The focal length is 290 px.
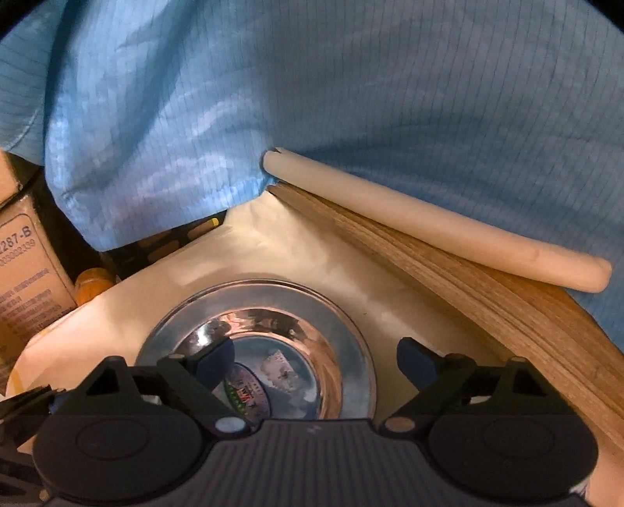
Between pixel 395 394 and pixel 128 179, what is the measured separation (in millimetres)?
238

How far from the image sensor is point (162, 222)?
0.209 metres

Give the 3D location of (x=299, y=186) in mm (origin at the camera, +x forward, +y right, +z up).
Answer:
(200, -11, 60)

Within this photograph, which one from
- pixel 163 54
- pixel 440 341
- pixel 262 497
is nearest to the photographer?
pixel 262 497

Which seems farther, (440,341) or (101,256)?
(101,256)

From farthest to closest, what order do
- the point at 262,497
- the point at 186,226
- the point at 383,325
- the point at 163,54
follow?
the point at 186,226 → the point at 383,325 → the point at 163,54 → the point at 262,497

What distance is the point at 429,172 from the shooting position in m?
0.167

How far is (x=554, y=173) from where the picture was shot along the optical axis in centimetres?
11.3

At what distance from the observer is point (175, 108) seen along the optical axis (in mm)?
155

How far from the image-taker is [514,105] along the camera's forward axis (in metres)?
0.104

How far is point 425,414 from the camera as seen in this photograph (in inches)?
2.31

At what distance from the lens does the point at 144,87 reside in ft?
0.376

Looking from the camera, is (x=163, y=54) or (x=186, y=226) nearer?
(x=163, y=54)

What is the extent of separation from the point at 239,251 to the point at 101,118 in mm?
163

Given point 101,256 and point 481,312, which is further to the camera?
point 101,256

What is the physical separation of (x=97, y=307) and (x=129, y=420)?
19.8 centimetres

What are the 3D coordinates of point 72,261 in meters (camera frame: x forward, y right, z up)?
(0.197, -0.225, 0.009)

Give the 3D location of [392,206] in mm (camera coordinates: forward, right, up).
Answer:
(158, 44, 36)

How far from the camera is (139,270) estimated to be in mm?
238

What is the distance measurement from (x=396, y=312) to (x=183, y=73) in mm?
216

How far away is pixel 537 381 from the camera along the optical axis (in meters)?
0.062

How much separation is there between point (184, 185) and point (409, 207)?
0.542ft

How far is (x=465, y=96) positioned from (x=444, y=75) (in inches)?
0.64
